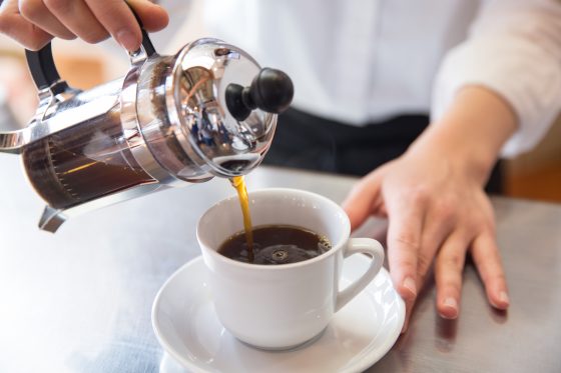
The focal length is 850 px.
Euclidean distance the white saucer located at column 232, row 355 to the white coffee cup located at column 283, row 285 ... 6.0cm
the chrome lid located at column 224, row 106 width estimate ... 7.8cm
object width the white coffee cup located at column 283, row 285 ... 9.2cm
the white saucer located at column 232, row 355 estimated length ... 14.9cm
